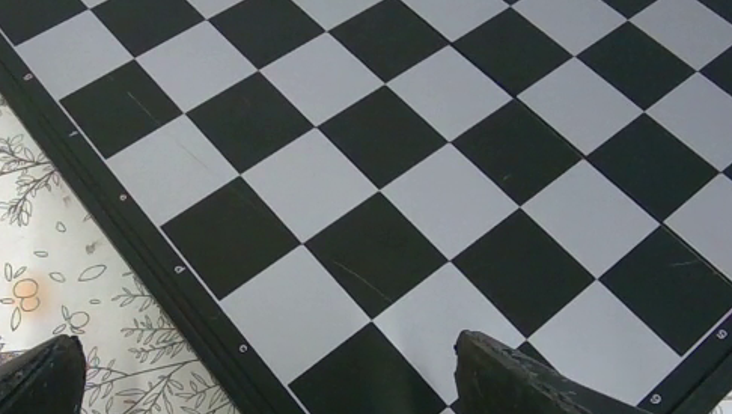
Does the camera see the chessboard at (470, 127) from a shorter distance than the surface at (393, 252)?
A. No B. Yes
A
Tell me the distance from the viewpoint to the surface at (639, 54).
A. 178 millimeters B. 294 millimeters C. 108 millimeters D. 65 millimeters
B
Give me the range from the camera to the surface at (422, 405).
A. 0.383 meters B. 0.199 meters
B
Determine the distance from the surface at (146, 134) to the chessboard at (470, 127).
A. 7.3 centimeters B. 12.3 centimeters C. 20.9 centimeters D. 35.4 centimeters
B
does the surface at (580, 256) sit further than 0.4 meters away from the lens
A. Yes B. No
B
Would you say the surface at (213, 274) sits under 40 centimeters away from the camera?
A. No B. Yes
B
